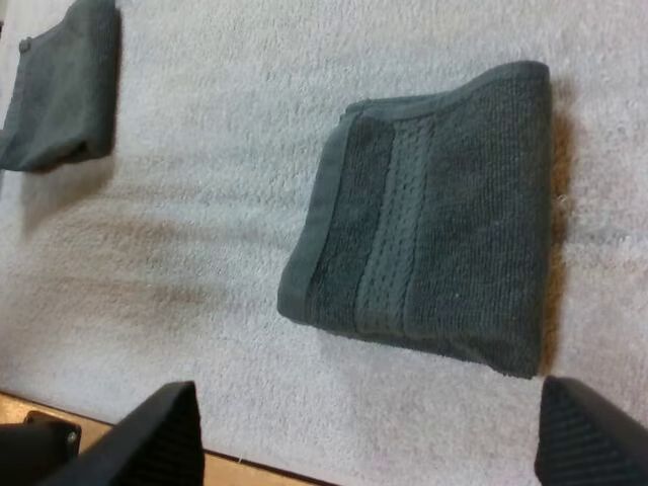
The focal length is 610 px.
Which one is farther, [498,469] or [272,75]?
[272,75]

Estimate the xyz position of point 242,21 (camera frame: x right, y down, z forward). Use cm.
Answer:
(-6.9, -17.8, 47.9)

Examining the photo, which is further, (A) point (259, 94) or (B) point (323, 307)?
(A) point (259, 94)

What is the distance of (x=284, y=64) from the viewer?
1.466 ft

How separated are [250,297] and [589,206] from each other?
0.23 meters

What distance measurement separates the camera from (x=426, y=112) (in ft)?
1.11

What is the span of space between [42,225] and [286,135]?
29.6 cm

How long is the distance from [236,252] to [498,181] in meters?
0.21

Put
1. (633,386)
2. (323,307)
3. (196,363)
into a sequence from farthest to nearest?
(196,363) > (323,307) > (633,386)

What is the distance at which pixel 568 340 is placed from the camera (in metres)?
0.30

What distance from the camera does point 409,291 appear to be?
1.044ft

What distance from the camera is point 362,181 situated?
35.0cm

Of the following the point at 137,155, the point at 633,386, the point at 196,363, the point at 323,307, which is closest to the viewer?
the point at 633,386

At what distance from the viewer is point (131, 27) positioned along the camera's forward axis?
0.56 m

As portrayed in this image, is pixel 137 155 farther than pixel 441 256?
Yes

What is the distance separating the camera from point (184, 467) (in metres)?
0.10

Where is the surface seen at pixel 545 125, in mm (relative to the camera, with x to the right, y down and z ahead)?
(104, -62, 301)

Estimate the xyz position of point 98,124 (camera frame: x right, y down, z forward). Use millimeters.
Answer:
(-204, -113, 545)

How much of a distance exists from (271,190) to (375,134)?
0.11 m

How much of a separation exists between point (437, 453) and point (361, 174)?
158mm

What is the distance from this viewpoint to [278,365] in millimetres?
405

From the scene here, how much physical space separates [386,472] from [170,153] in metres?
0.30

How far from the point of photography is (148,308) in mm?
488
